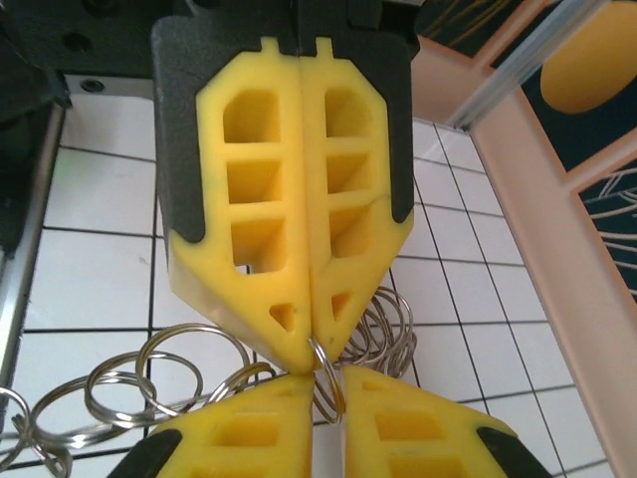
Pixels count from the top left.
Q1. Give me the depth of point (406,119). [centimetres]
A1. 8.5cm

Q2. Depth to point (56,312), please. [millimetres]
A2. 340mm

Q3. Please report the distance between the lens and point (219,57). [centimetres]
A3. 6.9cm

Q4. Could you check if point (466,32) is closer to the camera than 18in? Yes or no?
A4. no

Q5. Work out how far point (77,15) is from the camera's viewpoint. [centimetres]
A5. 8.0cm

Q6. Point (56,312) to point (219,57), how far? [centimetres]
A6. 35.6cm

